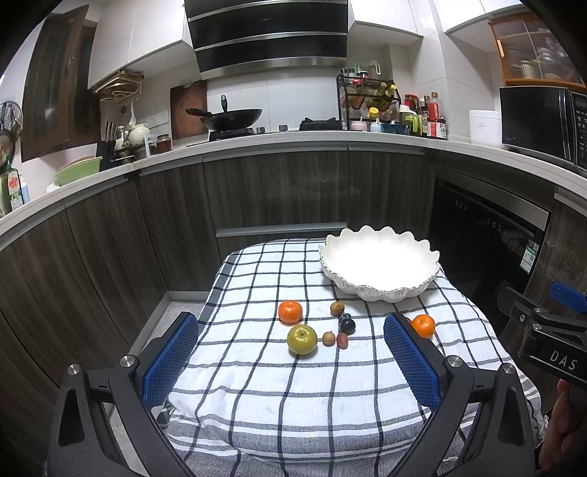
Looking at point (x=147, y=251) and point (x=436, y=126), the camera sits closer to point (x=436, y=126).
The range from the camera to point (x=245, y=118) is 939 millimetres.
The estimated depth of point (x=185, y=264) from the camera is 1047 millimetres.
